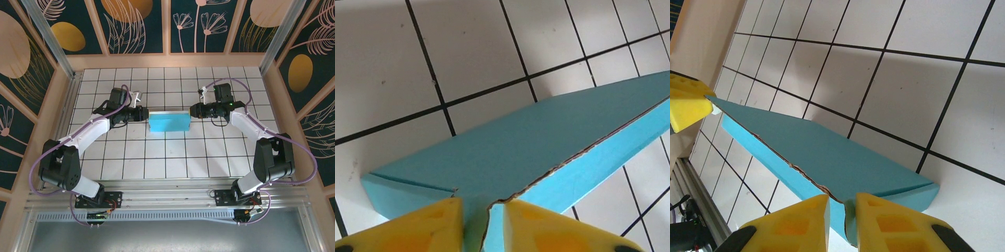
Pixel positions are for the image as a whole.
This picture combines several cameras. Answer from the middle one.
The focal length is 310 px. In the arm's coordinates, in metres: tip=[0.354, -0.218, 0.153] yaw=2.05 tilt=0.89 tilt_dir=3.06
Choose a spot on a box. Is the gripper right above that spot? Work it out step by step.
Box: at (541, 138)
Where the gripper would land: (482, 213)
Gap right in the picture ≈ 0.048 m
Gap up in the picture ≈ 0.029 m
Picture right, in the arm's axes = (cos(yaw), sin(yaw)) = (cos(2.05), sin(2.05)) = (-0.461, 0.887)
Picture up, in the arm's axes = (-sin(yaw), cos(yaw)) = (-0.887, -0.461)
Move = gap right * picture right + gap up * picture up = 0.048 * (-0.461, 0.887) + 0.029 * (-0.887, -0.461) = (-0.048, 0.029) m
Goal = tip + move = (0.354, -0.218) + (-0.048, 0.029) = (0.306, -0.189) m
Length of the move = sqrt((-0.048)^2 + 0.029^2) = 0.056 m
Lined up (within 0.02 m)? 0.056 >= 0.02, so no
